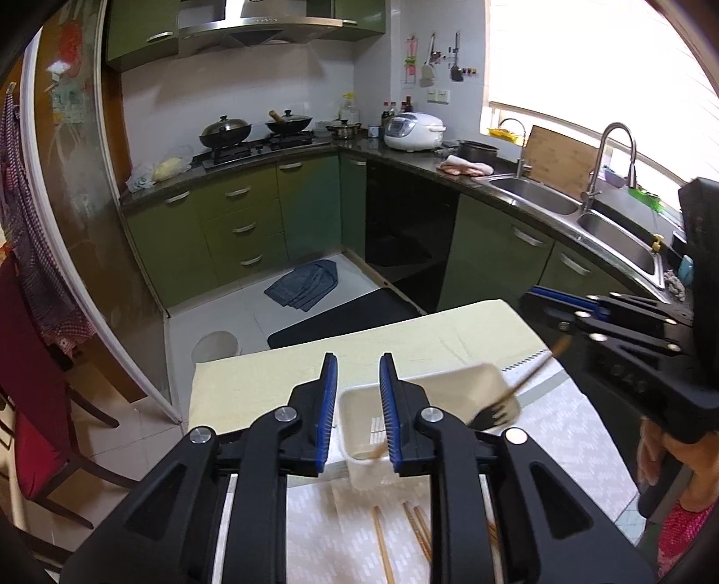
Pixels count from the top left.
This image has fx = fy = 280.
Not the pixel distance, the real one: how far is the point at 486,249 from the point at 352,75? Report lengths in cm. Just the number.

183.3

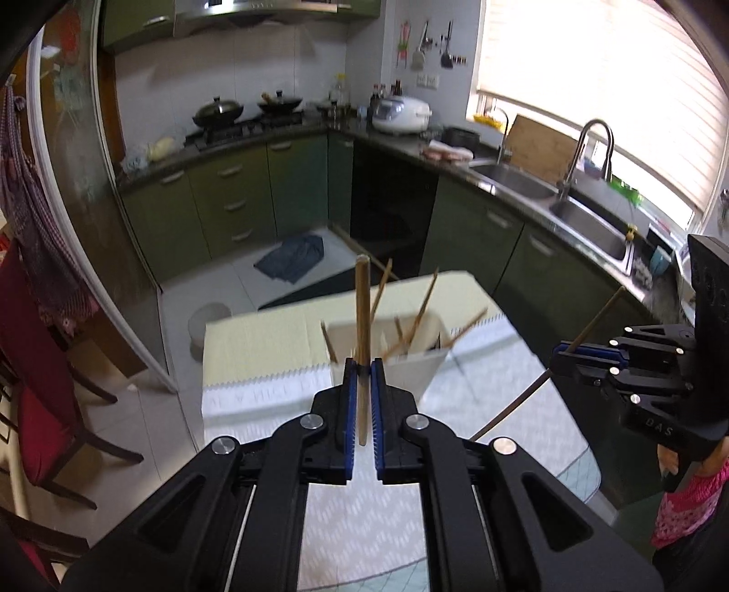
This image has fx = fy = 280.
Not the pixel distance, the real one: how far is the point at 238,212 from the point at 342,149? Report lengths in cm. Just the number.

72.6

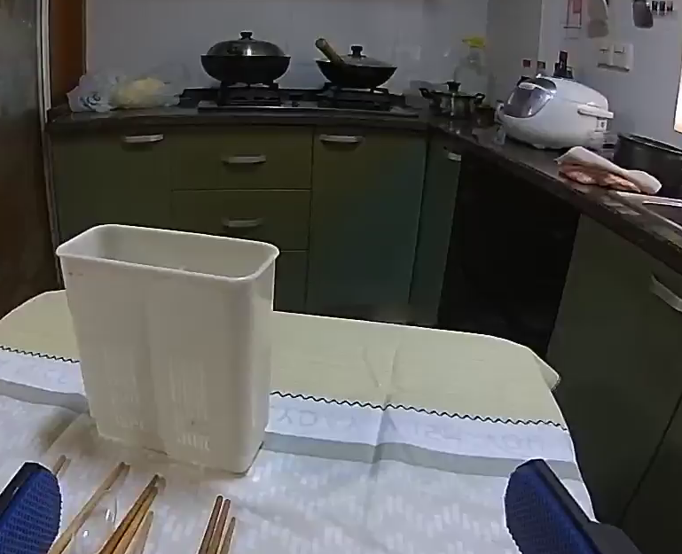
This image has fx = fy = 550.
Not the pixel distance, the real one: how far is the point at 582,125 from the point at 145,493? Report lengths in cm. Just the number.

149.5

